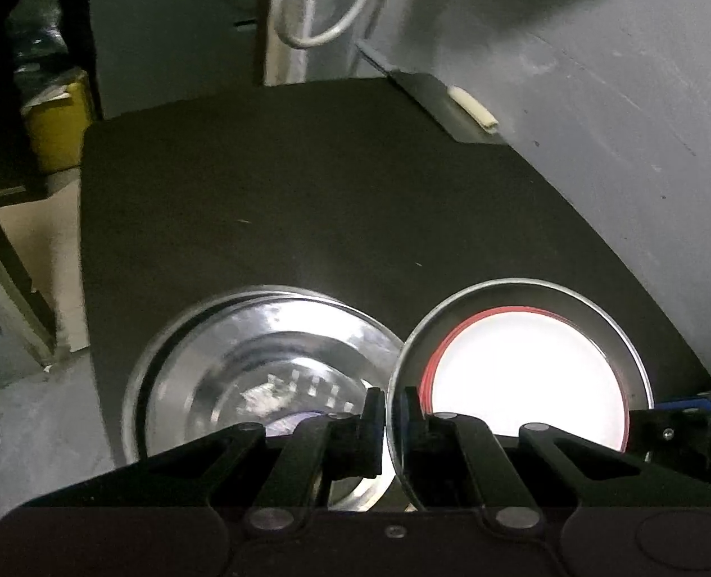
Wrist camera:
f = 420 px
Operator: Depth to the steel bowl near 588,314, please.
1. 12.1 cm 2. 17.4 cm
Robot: 2
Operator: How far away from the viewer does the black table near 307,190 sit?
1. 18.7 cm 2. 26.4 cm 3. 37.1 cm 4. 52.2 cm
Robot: 3
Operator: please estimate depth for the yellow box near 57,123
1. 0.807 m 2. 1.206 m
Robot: 2
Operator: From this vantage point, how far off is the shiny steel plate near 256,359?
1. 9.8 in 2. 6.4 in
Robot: 1
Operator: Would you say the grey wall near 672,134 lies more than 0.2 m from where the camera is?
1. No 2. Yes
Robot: 2
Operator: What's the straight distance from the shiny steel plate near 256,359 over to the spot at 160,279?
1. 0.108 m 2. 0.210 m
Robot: 1
